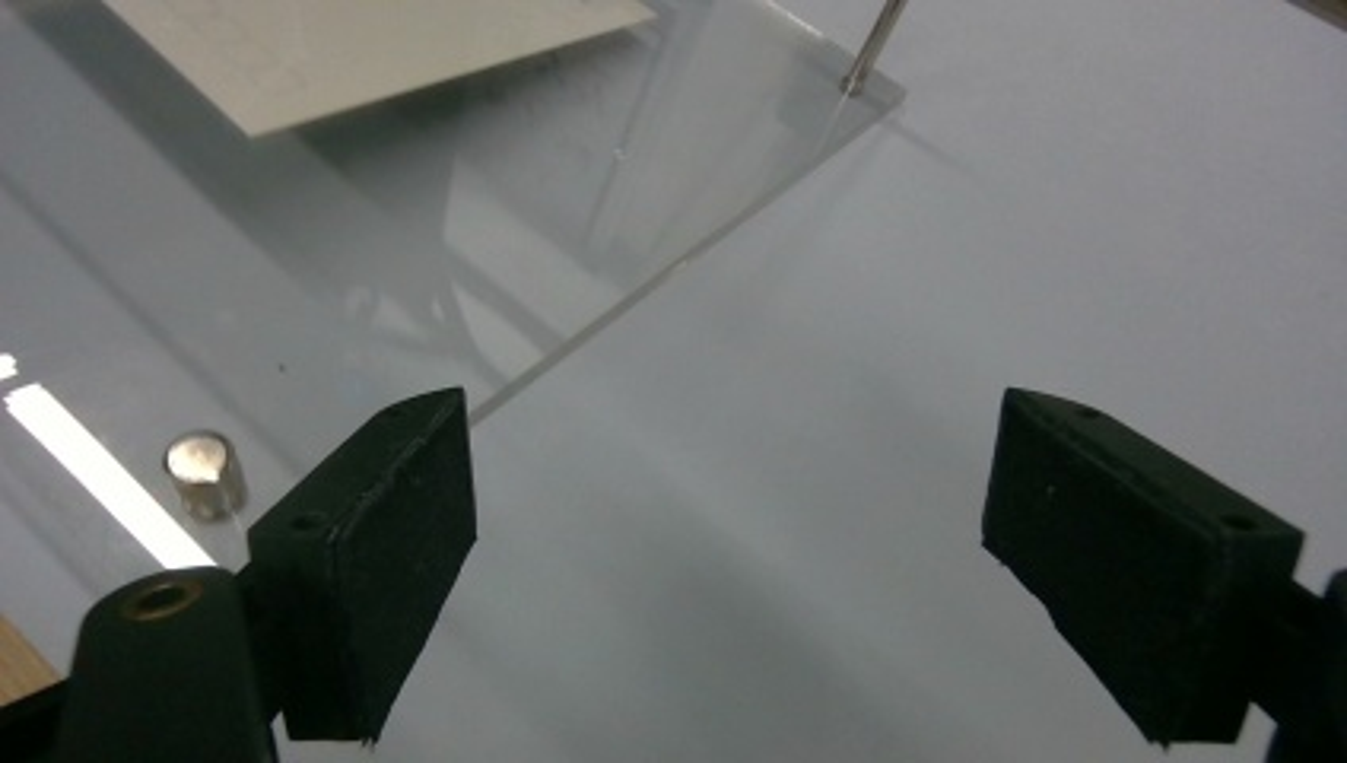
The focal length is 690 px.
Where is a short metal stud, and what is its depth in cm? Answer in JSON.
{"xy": [204, 472], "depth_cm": 12.4}
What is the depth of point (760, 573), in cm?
14.2
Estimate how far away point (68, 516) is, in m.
0.125
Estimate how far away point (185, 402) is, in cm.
14.0
